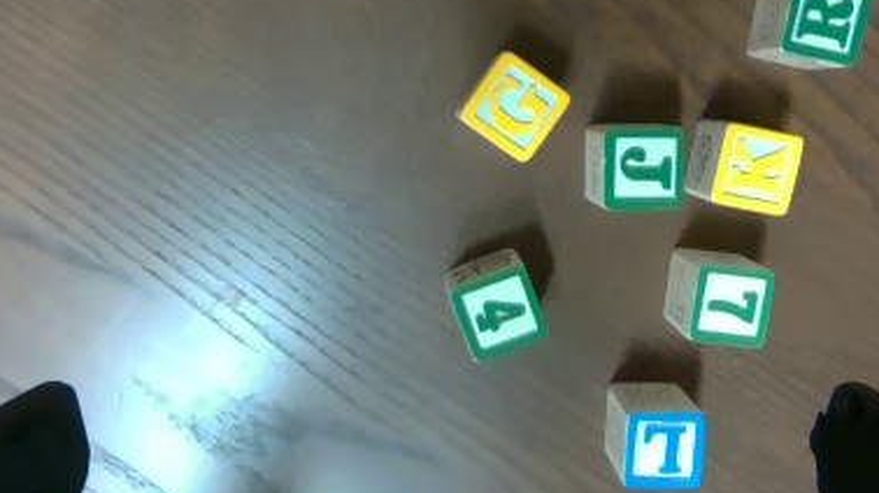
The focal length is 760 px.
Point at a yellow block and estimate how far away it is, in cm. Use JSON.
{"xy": [515, 105], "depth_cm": 27.0}
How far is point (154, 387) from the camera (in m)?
0.303
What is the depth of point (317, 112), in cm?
29.7
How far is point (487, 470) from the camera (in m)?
0.313
